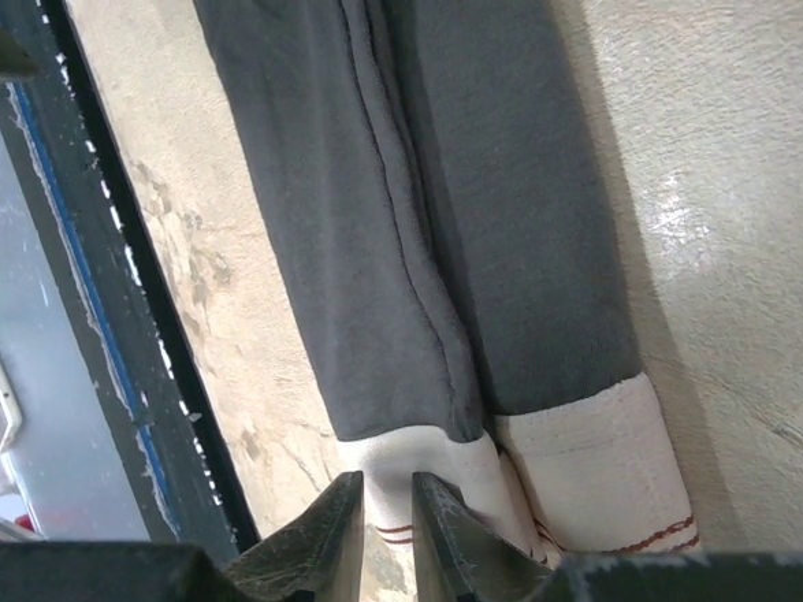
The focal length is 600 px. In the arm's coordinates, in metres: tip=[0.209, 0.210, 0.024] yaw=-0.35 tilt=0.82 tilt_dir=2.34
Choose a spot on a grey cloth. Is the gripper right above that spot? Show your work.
Grey cloth: at (405, 103)
Where the gripper would land: (397, 473)
Offset right in the picture: about -0.008 m
Offset up in the picture: about 0.086 m
Picture right, in the arm's axes = (cos(yaw), sin(yaw)) = (cos(-0.35), sin(-0.35)) = (0.939, -0.343)
Picture up, in the arm's axes = (-sin(yaw), cos(yaw)) = (0.343, 0.939)
Move = offset right * picture right + offset up * picture up = -0.008 * (0.939, -0.343) + 0.086 * (0.343, 0.939) = (0.022, 0.083) m
Target = tip + move = (0.209, 0.210) + (0.022, 0.083) = (0.231, 0.293) m
Length of the move = sqrt(0.022^2 + 0.083^2) = 0.086 m
Lined up (within 0.02 m)? 0.086 >= 0.02, so no
